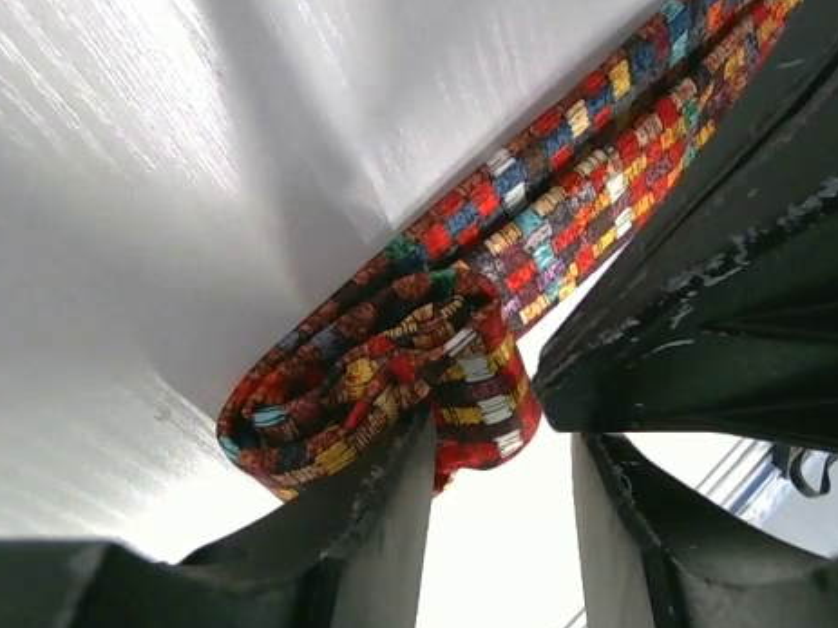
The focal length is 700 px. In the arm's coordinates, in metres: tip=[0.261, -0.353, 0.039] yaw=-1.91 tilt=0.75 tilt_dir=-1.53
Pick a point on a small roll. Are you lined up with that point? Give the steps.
Small roll: pixel (375, 375)
Where the gripper would land if lowered vertically: (495, 411)
Error right in the image ≈ -0.021 m
Error up in the image ≈ 0.016 m
Image right, in the arm's axes = (cos(yaw), sin(yaw)) = (cos(-1.91), sin(-1.91)) = (-0.333, -0.943)
Image up, in the arm's axes = (-sin(yaw), cos(yaw)) = (0.943, -0.333)
Move = error right × image right + error up × image up = -0.021 × (-0.333, -0.943) + 0.016 × (0.943, -0.333) = (0.022, 0.014) m
New position = tip + move = (0.261, -0.353) + (0.022, 0.014) = (0.283, -0.339) m
Distance to move = √(0.022² + 0.014²) = 0.026 m
Lined up (within 0.02 m)? 0.026 ≥ 0.02, so no
